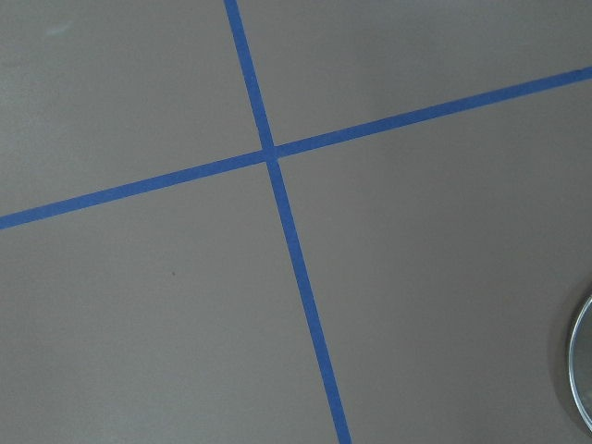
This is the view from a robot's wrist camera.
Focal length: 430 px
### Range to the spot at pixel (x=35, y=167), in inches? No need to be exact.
I'd estimate 14 inches.

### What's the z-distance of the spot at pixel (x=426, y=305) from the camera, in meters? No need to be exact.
Roughly 0.35 meters.

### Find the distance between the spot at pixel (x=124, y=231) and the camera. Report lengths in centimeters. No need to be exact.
Maybe 35 centimeters.

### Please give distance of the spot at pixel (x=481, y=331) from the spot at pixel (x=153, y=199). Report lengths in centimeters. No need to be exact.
Around 29 centimeters, point to point.

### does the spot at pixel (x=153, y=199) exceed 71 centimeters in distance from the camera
Nope.

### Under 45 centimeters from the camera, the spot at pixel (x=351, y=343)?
Yep.

